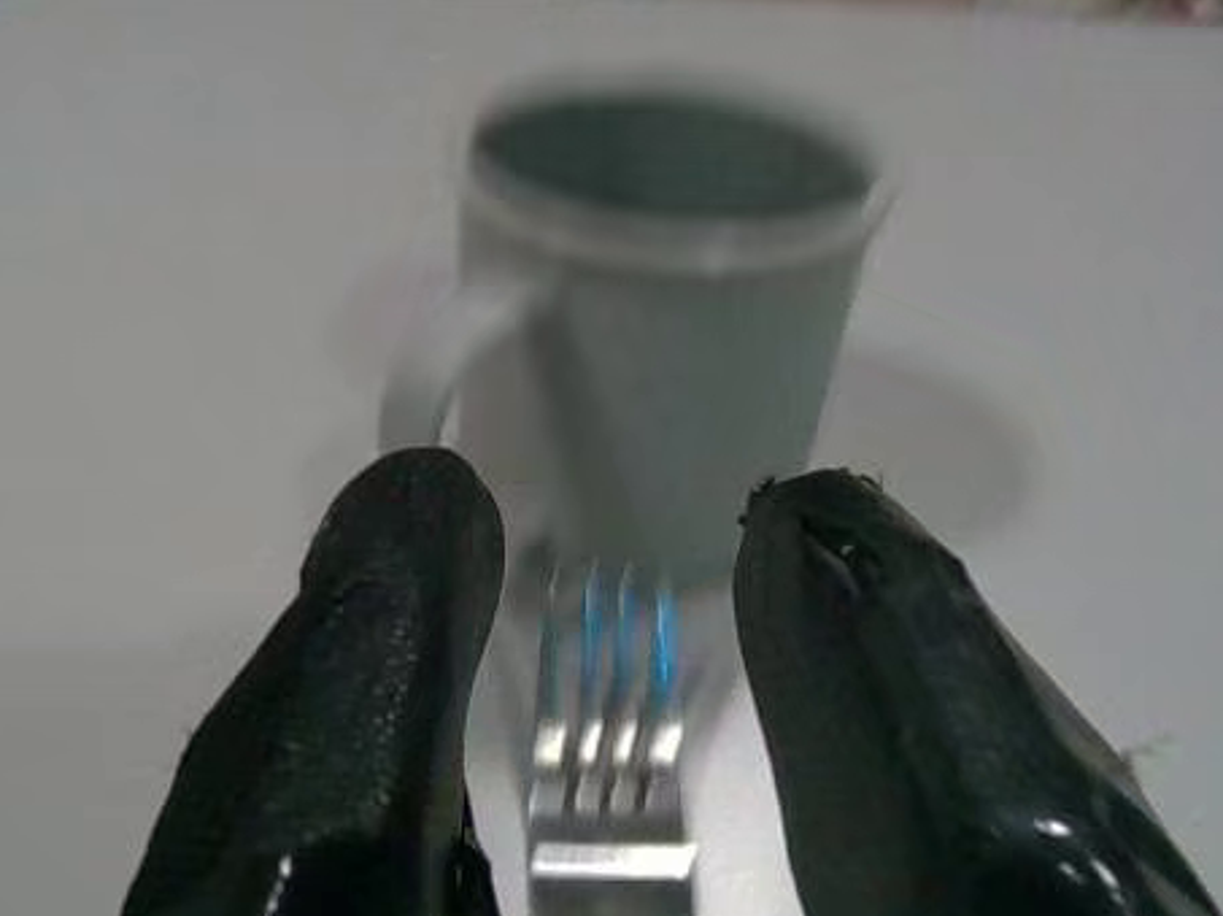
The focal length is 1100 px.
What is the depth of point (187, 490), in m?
0.238
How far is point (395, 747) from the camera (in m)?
0.064
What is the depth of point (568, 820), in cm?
17.1
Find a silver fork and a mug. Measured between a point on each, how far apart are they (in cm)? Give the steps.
Silver fork: at (608, 841), depth ≈ 16.8 cm
Mug: at (697, 355), depth ≈ 18.1 cm
Difference in the image plane ≈ 7.7 cm
Depth difference = 18.1 - 16.8 = 1.3 cm
Distance = sqrt(difference in the image plane^2 + depth difference^2) = sqrt(7.7^2 + 1.3^2) = 7.8 cm
